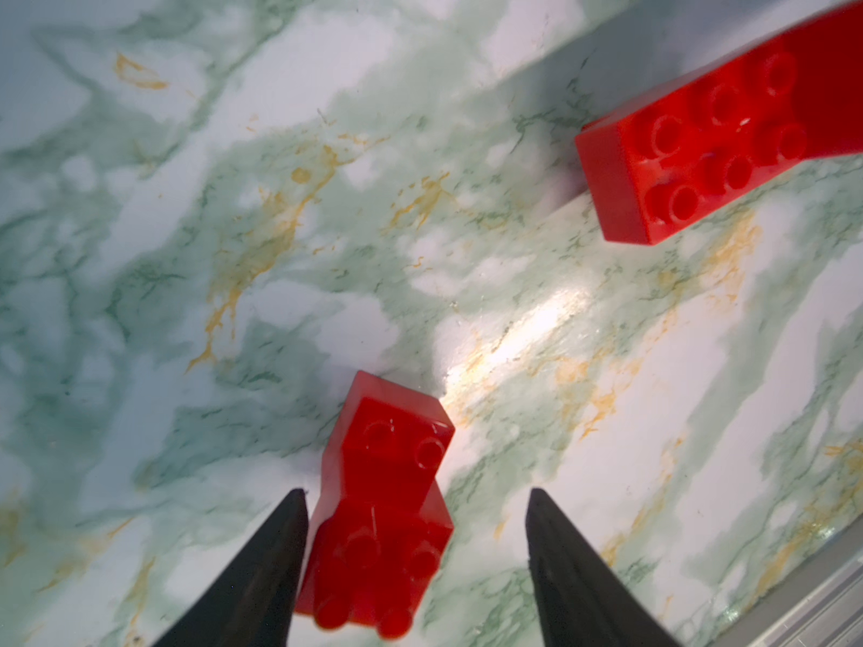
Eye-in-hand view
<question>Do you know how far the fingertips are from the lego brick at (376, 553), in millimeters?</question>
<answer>16 mm</answer>
